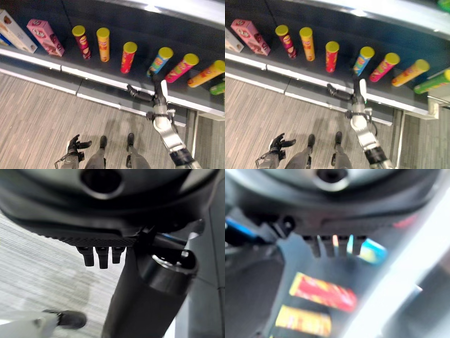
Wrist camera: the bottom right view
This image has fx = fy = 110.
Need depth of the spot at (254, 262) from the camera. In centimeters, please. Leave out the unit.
7
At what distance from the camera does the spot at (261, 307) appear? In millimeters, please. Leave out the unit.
88
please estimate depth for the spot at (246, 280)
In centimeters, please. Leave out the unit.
7
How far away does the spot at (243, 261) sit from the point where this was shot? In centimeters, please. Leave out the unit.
6
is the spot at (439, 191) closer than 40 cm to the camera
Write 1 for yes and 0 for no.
1
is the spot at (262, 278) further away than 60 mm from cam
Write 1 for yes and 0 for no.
1
